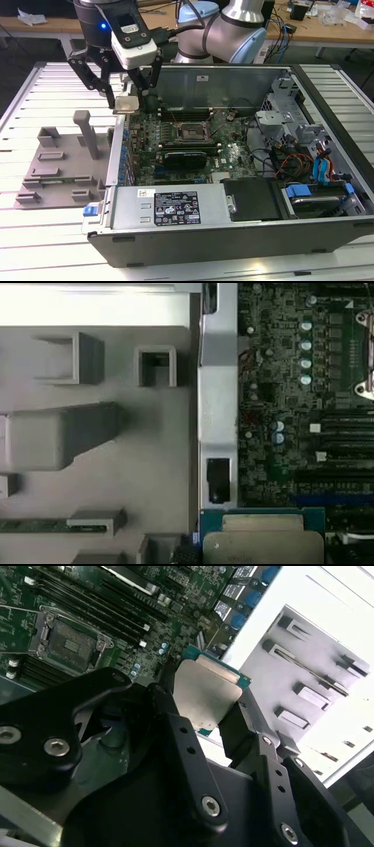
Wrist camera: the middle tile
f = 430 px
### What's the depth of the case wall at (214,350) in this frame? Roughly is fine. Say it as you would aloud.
Seven inches

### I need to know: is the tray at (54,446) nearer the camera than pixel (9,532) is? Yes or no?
Yes

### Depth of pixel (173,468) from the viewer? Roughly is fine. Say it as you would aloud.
Fourteen inches

